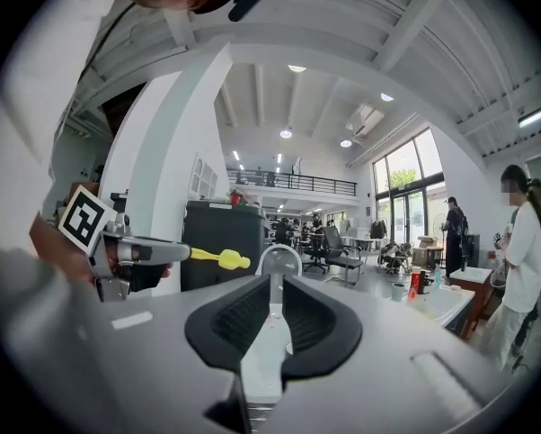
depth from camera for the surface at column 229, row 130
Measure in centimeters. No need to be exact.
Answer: 564 centimeters
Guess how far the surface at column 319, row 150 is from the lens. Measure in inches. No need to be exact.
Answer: 241 inches
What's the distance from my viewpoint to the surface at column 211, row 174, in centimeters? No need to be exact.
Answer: 261 centimeters
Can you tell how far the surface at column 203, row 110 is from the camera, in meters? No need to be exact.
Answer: 0.71 meters
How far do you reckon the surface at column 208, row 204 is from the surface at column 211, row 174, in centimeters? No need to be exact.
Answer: 220 centimeters
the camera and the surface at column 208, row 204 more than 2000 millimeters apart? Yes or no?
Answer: no
